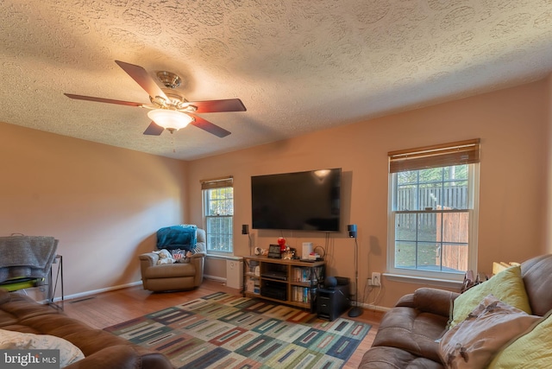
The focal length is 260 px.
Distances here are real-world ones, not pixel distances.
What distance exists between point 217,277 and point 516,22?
4.93 m

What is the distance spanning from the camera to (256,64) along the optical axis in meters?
2.01

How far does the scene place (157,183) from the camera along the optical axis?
16.3ft

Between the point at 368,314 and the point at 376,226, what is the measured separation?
1038 mm

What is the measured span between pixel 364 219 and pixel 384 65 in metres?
1.87

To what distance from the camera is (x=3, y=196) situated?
3.31 metres

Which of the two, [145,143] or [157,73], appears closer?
[157,73]

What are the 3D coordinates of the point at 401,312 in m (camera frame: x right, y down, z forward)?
(0.91, 0.93, 1.86)

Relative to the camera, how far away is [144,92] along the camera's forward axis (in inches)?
95.1

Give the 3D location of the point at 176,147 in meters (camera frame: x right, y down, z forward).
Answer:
(-1.74, -0.65, 4.48)

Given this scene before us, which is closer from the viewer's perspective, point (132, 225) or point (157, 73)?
point (157, 73)

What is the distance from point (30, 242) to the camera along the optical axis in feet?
10.2

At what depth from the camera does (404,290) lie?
2.94m

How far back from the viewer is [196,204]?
213 inches

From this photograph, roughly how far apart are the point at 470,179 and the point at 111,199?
5.07 meters

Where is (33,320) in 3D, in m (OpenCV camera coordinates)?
(-1.44, 0.80, 1.52)

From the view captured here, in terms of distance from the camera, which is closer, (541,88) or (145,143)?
(541,88)

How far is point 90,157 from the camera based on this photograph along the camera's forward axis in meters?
4.09

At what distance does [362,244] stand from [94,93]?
3387 mm

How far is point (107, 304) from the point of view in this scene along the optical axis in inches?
138

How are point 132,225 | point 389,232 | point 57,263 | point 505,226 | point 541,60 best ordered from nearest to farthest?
point 541,60 → point 505,226 → point 389,232 → point 57,263 → point 132,225

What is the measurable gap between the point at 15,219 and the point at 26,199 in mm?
290

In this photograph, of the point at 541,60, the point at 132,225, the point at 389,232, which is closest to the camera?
the point at 541,60
